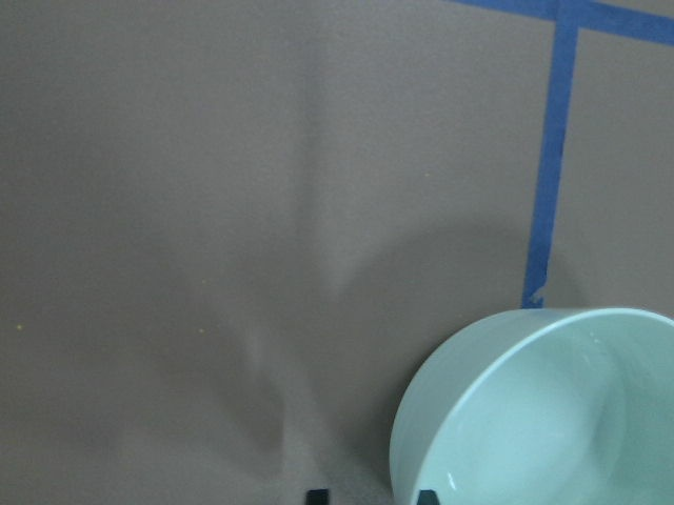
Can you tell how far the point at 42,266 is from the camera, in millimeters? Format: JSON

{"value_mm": 142}

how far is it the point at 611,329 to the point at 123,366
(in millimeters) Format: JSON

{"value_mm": 159}

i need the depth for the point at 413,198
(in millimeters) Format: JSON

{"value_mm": 168}

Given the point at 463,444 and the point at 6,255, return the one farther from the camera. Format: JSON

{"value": "point at 463,444"}

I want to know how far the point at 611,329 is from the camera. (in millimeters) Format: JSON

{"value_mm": 163}

